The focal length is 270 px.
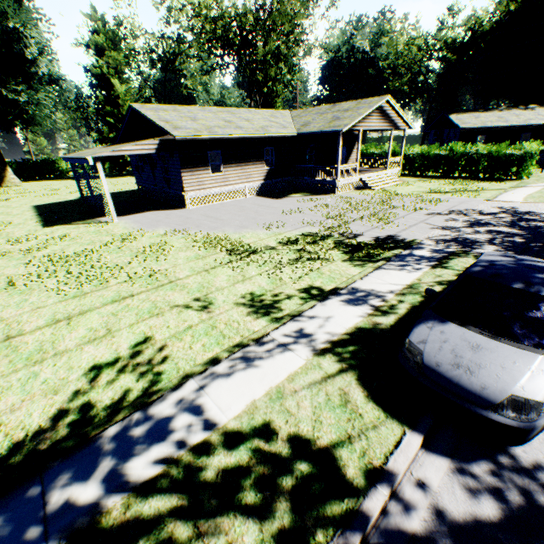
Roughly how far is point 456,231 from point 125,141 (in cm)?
2379

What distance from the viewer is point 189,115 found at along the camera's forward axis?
19.6 m

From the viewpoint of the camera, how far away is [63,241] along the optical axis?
43.2 feet

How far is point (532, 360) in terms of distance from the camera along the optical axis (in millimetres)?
3703

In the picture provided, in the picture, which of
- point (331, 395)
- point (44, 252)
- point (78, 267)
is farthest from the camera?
point (44, 252)

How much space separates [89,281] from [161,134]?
13290 millimetres

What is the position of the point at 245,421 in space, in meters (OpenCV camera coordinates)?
(-0.41, 2.26, 4.12)

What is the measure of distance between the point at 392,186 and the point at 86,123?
276ft

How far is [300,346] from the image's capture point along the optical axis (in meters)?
5.58

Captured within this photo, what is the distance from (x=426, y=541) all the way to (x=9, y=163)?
202ft

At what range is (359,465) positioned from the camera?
350cm

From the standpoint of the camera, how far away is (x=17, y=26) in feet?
94.6

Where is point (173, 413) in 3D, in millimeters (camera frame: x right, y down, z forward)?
(-1554, 2240, 4305)

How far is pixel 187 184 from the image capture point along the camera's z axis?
1814 centimetres

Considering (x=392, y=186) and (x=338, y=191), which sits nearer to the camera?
(x=338, y=191)

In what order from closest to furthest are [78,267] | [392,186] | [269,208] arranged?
[78,267] → [269,208] → [392,186]

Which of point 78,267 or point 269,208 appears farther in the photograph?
point 269,208

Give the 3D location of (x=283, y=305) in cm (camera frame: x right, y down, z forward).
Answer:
(30, 89, 718)

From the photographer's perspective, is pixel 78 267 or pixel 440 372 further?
pixel 78 267

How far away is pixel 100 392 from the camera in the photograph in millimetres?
4867

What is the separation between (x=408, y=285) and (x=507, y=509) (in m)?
5.24

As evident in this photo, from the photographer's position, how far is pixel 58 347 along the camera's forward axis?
6051mm

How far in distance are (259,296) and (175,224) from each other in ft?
31.4
